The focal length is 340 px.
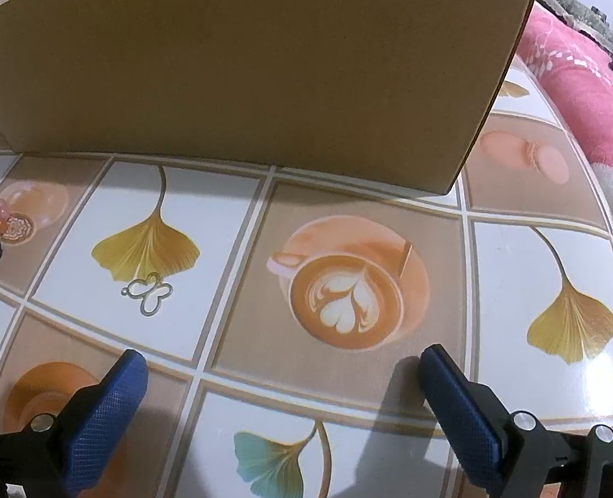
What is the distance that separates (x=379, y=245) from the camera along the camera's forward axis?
0.141m

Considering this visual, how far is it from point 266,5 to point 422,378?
13.8 centimetres

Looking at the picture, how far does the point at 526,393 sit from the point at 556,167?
0.140 m

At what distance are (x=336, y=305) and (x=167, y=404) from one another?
73 millimetres

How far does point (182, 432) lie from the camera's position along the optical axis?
0.318ft

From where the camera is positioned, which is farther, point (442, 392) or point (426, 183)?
point (426, 183)

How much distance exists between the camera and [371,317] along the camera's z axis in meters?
0.124

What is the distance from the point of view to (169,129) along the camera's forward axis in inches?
5.90

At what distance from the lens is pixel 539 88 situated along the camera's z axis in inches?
8.82

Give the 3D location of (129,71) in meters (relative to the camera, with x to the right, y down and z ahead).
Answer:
(-0.077, -0.080, 0.119)

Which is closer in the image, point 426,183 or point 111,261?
point 111,261

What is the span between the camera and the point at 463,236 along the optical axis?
0.469 ft

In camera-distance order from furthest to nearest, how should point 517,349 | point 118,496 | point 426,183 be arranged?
point 426,183 > point 517,349 > point 118,496

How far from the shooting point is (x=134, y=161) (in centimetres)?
16.5

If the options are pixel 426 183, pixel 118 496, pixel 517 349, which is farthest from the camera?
pixel 426 183

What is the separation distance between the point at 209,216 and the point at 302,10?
0.095 m

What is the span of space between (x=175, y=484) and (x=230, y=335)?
59 millimetres

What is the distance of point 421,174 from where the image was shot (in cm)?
15.0

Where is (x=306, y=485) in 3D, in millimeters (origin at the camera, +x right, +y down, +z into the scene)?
(1, 77, 90)

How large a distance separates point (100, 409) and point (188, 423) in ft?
0.133

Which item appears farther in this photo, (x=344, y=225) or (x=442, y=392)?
(x=344, y=225)

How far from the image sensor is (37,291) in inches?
4.73

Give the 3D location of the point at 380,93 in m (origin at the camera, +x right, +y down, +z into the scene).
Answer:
(0.030, -0.060, 0.118)
